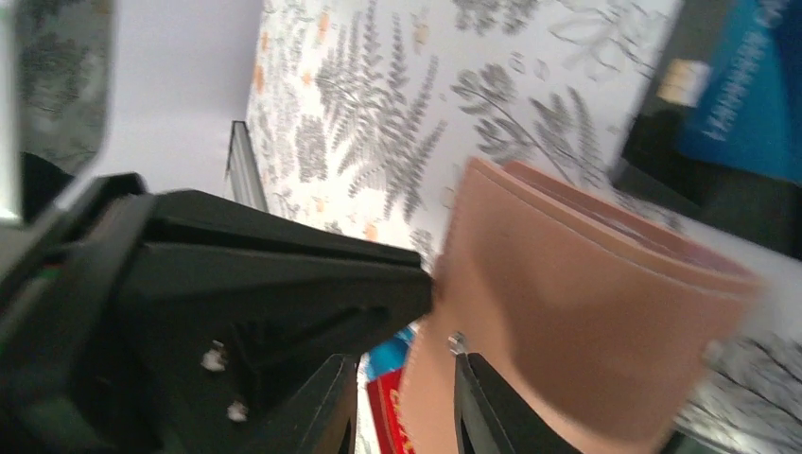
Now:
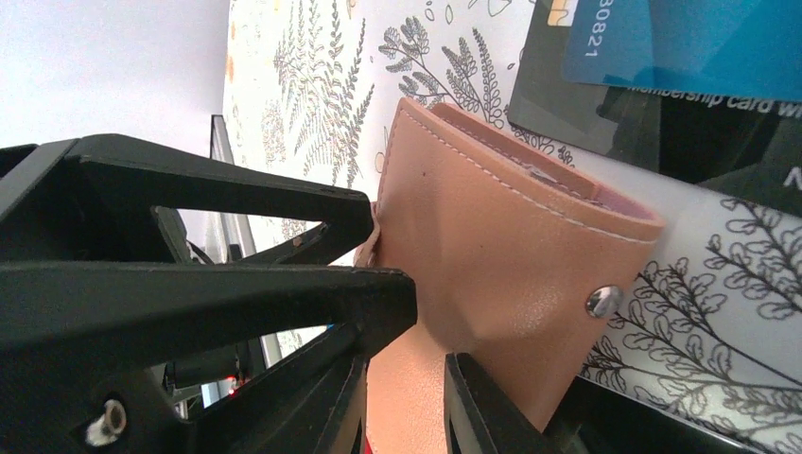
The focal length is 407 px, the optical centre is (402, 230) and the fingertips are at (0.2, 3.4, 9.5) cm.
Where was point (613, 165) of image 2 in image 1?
[732, 240]
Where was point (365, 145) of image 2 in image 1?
[430, 178]
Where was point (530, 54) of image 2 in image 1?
[637, 122]
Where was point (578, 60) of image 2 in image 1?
[700, 139]
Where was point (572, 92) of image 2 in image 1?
[689, 167]
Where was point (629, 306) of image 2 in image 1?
[742, 372]
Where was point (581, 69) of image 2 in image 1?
[702, 149]
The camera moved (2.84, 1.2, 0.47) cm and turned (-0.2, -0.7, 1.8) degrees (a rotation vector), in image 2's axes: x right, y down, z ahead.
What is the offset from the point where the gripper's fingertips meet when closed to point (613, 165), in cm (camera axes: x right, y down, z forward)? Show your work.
Same point in image 1: (732, 240)
Lens distortion: small
Without the rotation = (732, 240) rotated by (0.2, 0.7, -1.8) degrees = (740, 228)
Parallax in x = 740 − 613 = 127 px
Pixels from centre = 740 − 402 = 338 px
Depth = (focal length × move right − pixels from centre × move ahead) / parallax = (407 × 2.84 − 338 × 0.47) / 127 = (1155.88 − 158.86) / 127 = 997.02 / 127 = 7.9 cm
Right of the camera = (x − centre x) × depth / focal length = (613 − 402) × 7.9 / 407 = 4.1 cm
Down from the camera = (y − centre y) × depth / focal length = (165 − 230) × 7.9 / 407 = -1.3 cm
Offset = (right, down, depth) − fingertips = (4.1, -1.3, 7.9) − (0.2, 3.4, 9.5) = (3.9, -4.7, -1.6) cm
Would the fingertips close on that exact spot? no
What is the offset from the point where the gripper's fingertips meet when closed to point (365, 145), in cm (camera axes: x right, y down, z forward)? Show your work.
Same point in image 1: (430, 178)
Lens distortion: small
Without the rotation = (430, 178) rotated by (0.2, 0.7, -1.8) degrees = (433, 176)
Parallax in x = 433 − 365 = 68 px
Pixels from centre = 433 − 402 = 31 px
Depth = (focal length × move right − pixels from centre × move ahead) / parallax = (407 × 2.84 − 31 × 0.47) / 68 = (1155.88 − 14.57) / 68 = 1141.31 / 68 = 16.8 cm
Right of the camera = (x − centre x) × depth / focal length = (365 − 402) × 16.8 / 407 = -1.5 cm
Down from the camera = (y − centre y) × depth / focal length = (145 − 230) × 16.8 / 407 = -3.5 cm
Offset = (right, down, depth) − fingertips = (-1.5, -3.5, 16.8) − (0.2, 3.4, 9.5) = (-1.7, -6.9, 7.3) cm
Would the fingertips close on that exact spot? no
